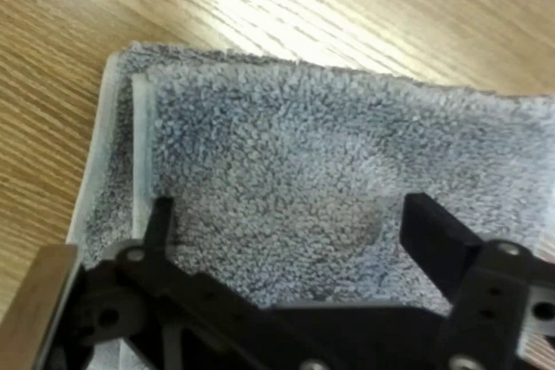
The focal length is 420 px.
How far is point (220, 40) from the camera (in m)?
0.171
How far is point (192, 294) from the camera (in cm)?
9.2
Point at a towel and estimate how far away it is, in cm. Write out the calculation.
Pixel: (287, 147)
Opposite edges: (89, 158), (546, 219)
Span in the image = √((546 - 89)² + (219 - 158)²) = 461 px
True span ≈ 19.9 cm
Depth = focal length × true span / span in the image = 420 × 19.9 / 461 = 18.1 cm
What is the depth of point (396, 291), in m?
0.184
